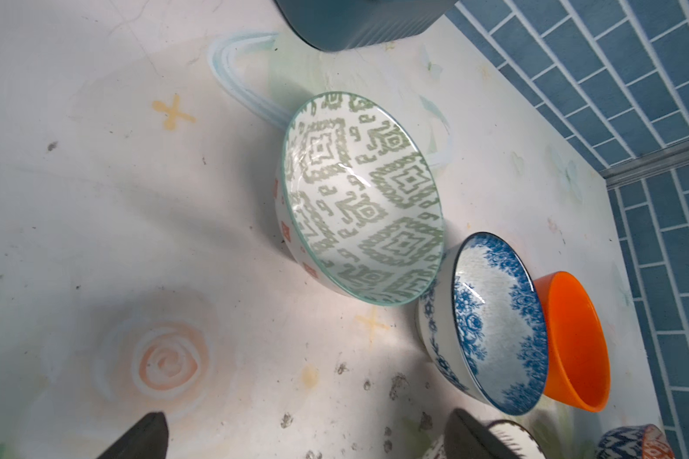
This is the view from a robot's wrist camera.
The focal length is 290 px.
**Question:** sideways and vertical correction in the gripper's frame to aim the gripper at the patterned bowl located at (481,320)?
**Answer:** Go 14.8 centimetres to the right and 7.3 centimetres down.

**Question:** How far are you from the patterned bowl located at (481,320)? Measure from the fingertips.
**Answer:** That's about 21.0 centimetres.

